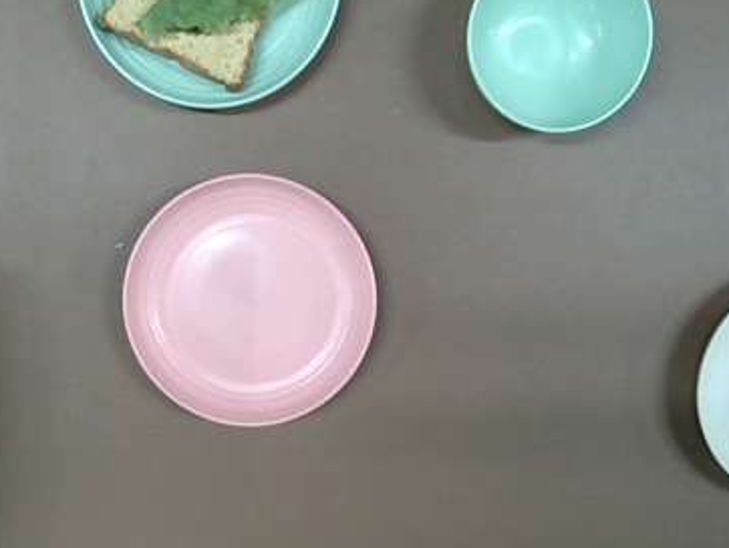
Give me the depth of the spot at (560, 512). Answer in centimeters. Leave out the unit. 66.7
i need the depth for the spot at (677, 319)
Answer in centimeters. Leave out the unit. 66.6
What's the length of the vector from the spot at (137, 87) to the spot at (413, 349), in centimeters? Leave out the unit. 30.0
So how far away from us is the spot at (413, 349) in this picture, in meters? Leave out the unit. 0.646
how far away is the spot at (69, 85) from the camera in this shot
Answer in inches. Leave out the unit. 23.6
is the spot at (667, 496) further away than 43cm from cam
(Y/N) Y
